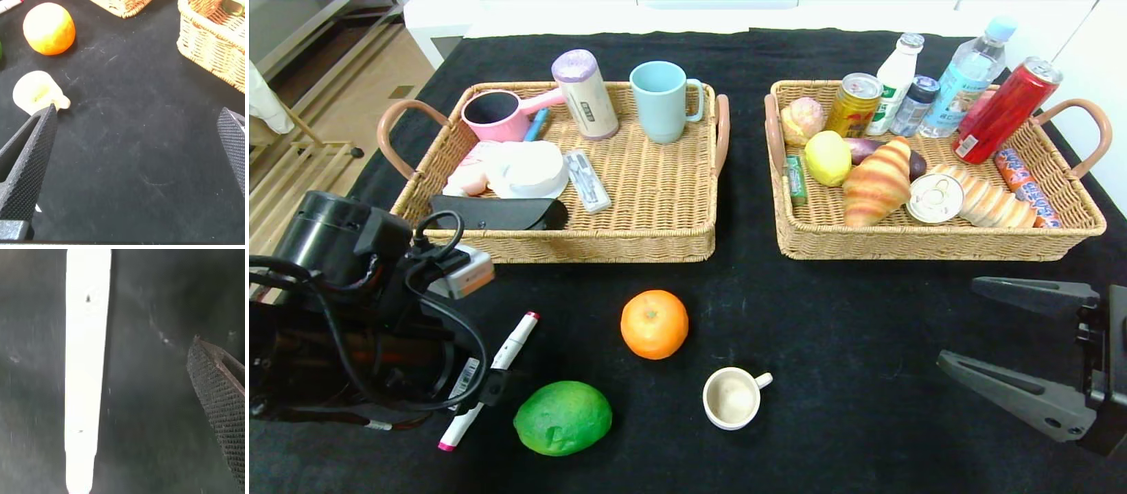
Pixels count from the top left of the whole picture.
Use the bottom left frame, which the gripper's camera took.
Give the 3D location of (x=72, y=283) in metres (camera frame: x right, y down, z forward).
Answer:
(-0.019, -0.034, 0.120)

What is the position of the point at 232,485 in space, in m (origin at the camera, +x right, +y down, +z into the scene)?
(0.058, 0.062, 0.191)

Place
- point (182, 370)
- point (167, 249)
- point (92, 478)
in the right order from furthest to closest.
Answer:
1. point (92, 478)
2. point (182, 370)
3. point (167, 249)

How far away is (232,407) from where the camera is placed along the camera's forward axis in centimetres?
10.2

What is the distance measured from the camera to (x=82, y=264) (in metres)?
0.117

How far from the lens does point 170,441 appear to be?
0.558 feet

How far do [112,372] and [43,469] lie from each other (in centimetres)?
6.9

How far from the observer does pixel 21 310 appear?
124mm

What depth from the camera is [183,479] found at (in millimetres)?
184

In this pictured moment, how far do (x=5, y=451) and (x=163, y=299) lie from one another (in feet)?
0.356

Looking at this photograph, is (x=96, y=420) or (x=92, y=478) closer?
(x=96, y=420)

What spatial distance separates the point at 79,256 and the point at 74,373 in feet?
0.163

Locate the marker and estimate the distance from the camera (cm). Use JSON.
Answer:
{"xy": [86, 337], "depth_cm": 13.0}

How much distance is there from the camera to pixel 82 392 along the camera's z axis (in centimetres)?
14.3

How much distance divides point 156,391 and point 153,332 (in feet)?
0.098

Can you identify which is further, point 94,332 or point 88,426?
point 88,426

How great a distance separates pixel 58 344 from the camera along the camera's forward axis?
5.27 inches

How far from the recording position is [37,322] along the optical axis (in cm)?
12.7
